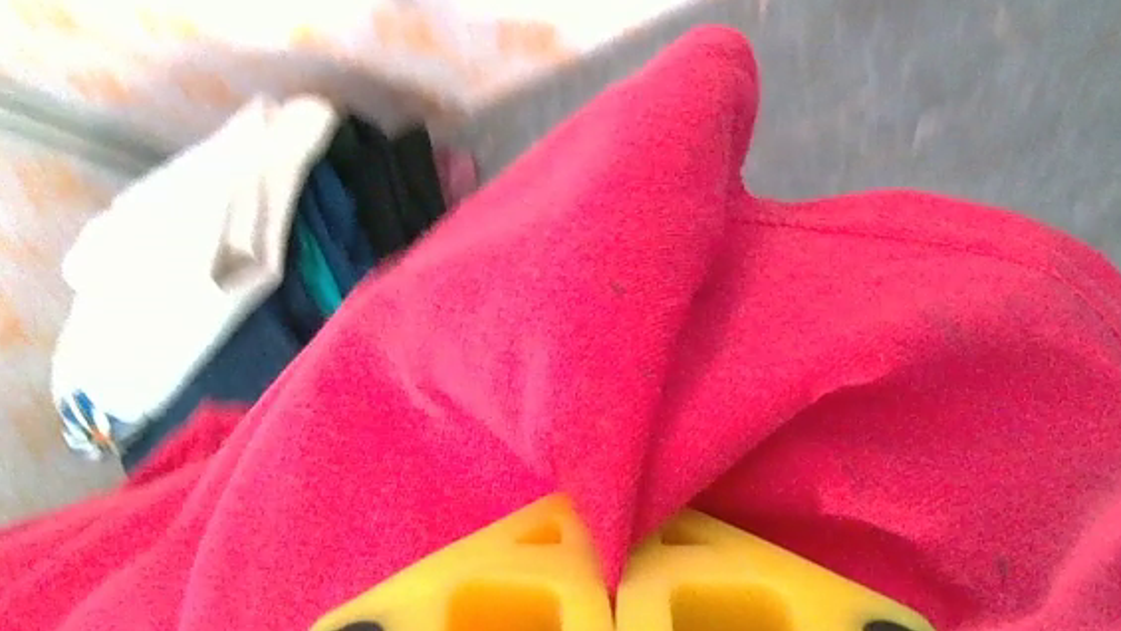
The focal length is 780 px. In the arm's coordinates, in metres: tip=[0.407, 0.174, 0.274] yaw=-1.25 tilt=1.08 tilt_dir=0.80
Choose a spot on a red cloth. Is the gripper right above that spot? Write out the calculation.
Red cloth: at (665, 368)
Where the gripper would land: (1109, 583)
Error right in the image ≈ 0.013 m (measured in the arm's xy plane; from this camera angle, the point appears left of the landing spot)
Error up in the image ≈ 0.017 m
Image right, in the arm's axes = (cos(yaw), sin(yaw)) = (cos(-1.25), sin(-1.25)) = (0.315, -0.949)
Image up, in the arm's axes = (-sin(yaw), cos(yaw)) = (0.949, 0.315)
Move = error right × image right + error up × image up = 0.013 × (0.315, -0.949) + 0.017 × (0.949, 0.315) = (0.020, -0.007) m
Target = tip + move = (0.407, 0.174) + (0.020, -0.007) = (0.427, 0.167) m
Distance to move = √(0.020² + (-0.007)²) = 0.021 m
Lined up (within 0.02 m)? 0.021 ≥ 0.02, so no
